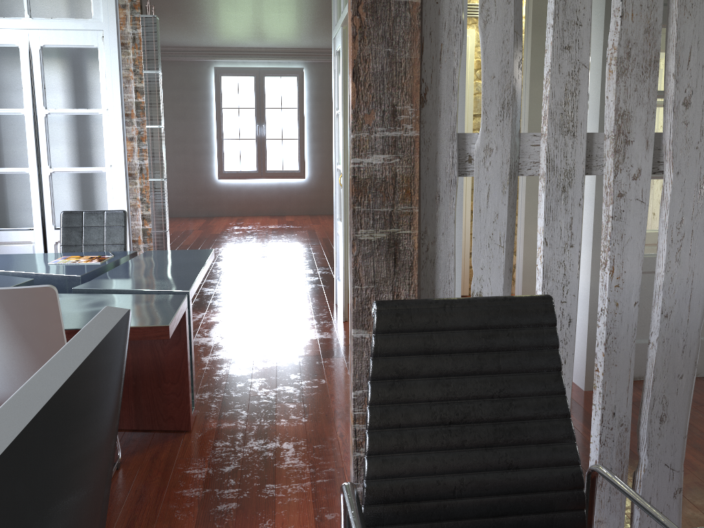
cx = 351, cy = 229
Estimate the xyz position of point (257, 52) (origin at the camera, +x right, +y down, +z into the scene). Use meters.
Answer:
(-1.68, -3.14, 10.79)

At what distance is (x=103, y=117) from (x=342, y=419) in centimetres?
295

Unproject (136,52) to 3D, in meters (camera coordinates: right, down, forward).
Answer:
(-1.59, -1.31, 4.49)

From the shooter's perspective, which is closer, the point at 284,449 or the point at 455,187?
the point at 455,187

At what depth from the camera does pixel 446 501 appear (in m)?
1.31

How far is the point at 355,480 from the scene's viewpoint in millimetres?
1701

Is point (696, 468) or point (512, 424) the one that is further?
point (696, 468)

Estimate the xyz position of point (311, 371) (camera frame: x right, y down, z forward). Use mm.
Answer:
(-246, 853, 3667)

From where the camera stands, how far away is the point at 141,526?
2197 mm

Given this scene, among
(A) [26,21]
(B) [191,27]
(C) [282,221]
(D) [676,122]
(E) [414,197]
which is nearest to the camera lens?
(E) [414,197]

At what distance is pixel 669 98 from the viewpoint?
170 centimetres

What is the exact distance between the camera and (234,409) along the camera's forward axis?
10.4 feet

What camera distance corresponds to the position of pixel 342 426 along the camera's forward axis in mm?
2960

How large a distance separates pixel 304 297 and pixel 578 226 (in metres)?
3.88

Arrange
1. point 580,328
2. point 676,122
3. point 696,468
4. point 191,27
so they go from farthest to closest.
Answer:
1. point 191,27
2. point 580,328
3. point 696,468
4. point 676,122

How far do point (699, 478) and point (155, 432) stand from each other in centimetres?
241

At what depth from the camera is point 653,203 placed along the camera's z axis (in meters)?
5.45

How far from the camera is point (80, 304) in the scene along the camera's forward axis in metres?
2.71

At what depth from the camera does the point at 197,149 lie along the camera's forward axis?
11004mm

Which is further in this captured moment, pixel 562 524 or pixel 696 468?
pixel 696 468

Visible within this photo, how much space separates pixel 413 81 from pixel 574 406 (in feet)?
7.54

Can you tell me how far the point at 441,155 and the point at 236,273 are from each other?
5.03m

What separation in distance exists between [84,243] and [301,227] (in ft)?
19.0
